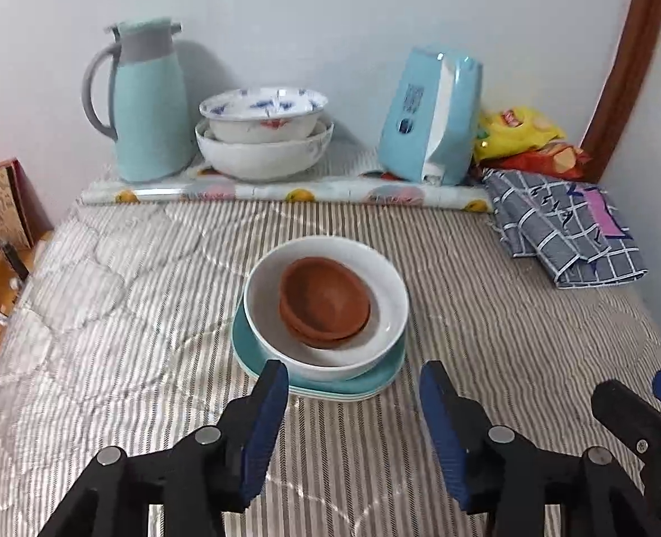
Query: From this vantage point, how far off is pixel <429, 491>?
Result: 22.1 centimetres
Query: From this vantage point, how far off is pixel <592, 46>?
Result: 43.2 centimetres
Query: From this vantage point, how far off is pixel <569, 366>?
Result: 30.5 centimetres
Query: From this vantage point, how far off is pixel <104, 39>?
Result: 39.5 centimetres
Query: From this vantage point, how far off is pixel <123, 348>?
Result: 28.5 centimetres
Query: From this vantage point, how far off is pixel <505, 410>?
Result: 27.0 centimetres
